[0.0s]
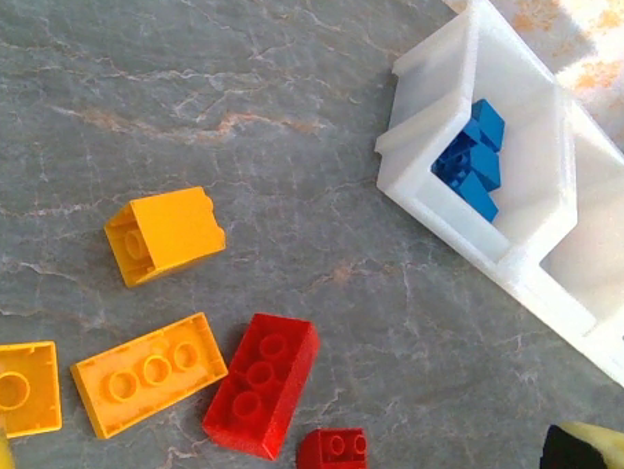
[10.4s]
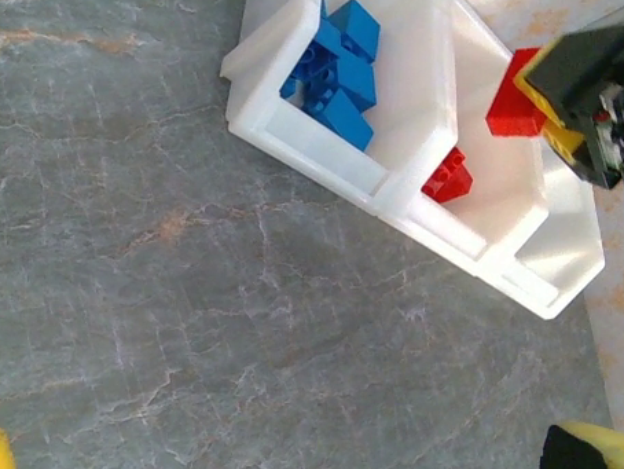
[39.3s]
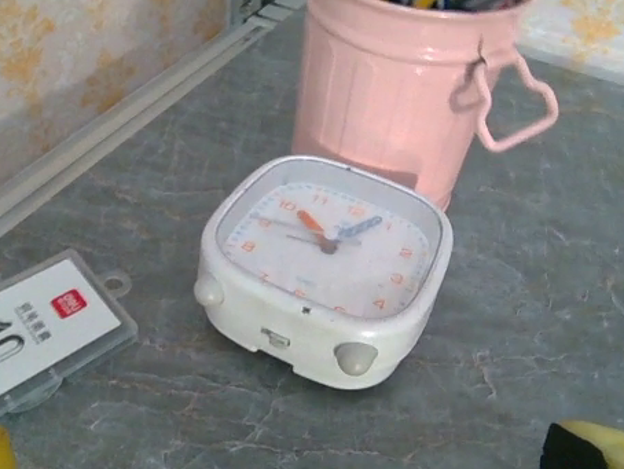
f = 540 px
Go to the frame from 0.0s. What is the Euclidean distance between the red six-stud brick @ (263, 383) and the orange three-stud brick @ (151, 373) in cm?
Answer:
5.3
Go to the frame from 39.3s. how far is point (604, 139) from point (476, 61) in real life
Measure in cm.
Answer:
19.9
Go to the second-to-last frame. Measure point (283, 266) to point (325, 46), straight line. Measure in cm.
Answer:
12.8
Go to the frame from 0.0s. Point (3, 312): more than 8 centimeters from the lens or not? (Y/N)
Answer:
Y
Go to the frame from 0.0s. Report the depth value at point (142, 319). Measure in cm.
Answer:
24.1
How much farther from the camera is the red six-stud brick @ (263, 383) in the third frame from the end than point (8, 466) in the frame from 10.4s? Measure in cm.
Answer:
16.2
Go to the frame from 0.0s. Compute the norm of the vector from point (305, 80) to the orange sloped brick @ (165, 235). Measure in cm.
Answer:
19.4
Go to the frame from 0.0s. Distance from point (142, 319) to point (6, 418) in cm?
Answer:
7.5
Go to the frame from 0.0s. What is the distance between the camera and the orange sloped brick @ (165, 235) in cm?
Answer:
22.8
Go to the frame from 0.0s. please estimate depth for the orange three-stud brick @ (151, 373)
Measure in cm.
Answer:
22.8
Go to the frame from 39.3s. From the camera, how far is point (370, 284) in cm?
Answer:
20.2
